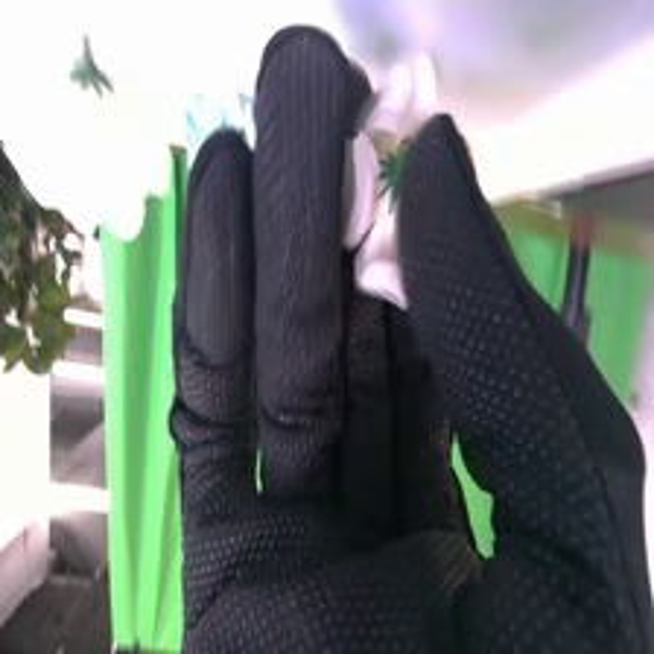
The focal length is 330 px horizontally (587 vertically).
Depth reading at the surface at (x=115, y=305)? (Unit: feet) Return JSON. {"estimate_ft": 3.8}
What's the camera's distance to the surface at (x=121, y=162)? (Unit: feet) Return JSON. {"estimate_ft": 0.4}
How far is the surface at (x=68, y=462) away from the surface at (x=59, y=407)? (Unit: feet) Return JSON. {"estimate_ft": 1.2}
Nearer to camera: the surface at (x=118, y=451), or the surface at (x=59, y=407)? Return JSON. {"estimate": "surface at (x=118, y=451)"}
